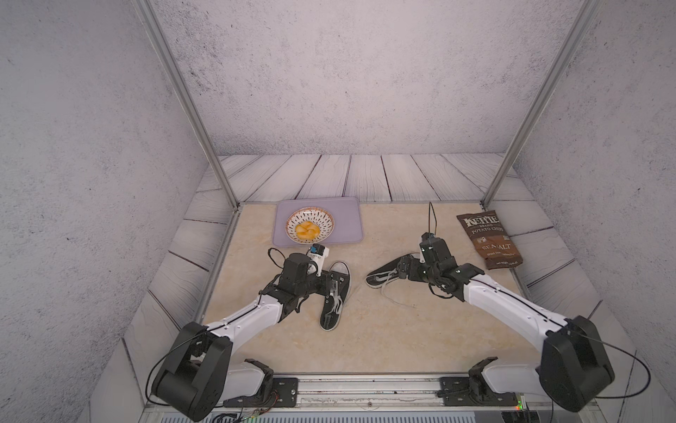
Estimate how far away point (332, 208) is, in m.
1.211
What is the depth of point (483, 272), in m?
0.600
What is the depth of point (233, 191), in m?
1.219
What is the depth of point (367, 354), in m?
0.820
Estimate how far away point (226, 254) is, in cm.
106.9
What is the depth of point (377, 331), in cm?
86.5
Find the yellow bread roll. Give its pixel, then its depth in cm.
(307, 230), 108.1 cm
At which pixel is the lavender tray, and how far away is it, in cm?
(299, 222), 114.5 cm
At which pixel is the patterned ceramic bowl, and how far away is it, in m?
(309, 225), 1.104 m
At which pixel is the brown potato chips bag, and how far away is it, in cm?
(485, 228), 109.7 cm
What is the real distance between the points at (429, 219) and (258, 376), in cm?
56.0
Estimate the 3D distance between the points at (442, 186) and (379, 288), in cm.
56.9
